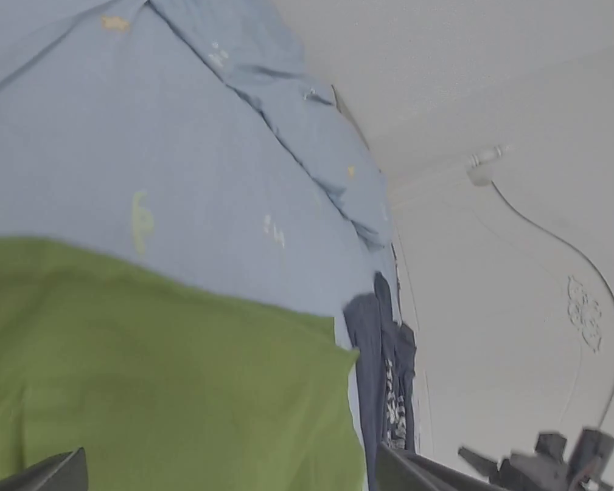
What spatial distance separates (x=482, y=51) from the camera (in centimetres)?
139.2

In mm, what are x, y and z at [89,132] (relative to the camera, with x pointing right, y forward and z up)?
(-154, 195, 91)

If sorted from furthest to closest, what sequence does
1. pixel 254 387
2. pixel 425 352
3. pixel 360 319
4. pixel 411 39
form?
pixel 411 39
pixel 425 352
pixel 360 319
pixel 254 387

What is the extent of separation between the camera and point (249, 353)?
0.243m

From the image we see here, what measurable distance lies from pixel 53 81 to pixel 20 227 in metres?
0.128

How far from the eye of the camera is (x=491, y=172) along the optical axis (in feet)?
3.883

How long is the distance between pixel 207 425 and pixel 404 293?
3.342 ft

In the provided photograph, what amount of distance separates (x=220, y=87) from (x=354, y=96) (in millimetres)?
1318

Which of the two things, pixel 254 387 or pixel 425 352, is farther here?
pixel 425 352

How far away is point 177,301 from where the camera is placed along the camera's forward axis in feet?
0.664

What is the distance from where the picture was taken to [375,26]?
1311 millimetres

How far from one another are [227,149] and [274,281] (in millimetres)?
167

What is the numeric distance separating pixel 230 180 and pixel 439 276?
91.9 cm

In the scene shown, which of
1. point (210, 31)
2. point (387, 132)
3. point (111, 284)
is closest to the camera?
point (111, 284)

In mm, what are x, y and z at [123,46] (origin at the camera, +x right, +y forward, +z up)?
(-171, 263, 211)

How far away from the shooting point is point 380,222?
2.717 feet

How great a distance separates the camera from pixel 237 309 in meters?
0.262

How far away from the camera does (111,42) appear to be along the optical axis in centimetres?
24.8

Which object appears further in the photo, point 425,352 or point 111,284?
point 425,352

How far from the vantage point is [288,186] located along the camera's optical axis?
50.4 centimetres

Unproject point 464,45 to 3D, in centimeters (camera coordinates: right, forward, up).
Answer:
(77.9, 137.4, 95.6)

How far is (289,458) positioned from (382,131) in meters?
1.776
